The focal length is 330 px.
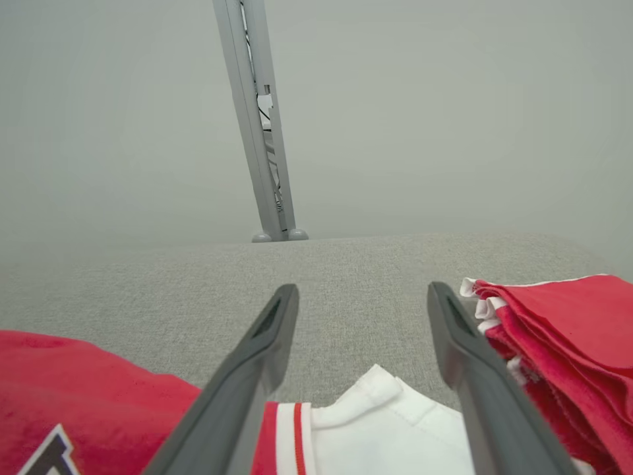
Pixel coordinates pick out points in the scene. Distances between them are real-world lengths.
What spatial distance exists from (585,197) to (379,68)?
0.47 metres

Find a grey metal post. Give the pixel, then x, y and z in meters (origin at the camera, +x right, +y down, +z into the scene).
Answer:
(259,119), at (-0.095, -0.201, 0.591)

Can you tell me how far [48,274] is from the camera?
351mm

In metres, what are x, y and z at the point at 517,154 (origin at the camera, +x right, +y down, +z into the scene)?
(0.369, -0.155, 0.570)

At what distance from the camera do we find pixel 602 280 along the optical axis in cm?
22.2

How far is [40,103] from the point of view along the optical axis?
1.957 ft

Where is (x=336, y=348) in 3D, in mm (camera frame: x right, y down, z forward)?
(13, 74, 212)

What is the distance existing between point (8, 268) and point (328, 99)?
47.6 centimetres

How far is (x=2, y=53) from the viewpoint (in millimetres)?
562

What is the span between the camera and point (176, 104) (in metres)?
0.58

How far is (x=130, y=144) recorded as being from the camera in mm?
620

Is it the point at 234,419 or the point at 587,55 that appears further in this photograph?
the point at 587,55

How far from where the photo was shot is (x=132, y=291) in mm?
300

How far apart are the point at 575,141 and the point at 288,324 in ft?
2.26

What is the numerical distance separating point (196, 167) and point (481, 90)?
0.51m

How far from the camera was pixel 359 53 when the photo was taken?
0.53 meters

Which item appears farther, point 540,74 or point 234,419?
point 540,74

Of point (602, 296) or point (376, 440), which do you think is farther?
point (602, 296)
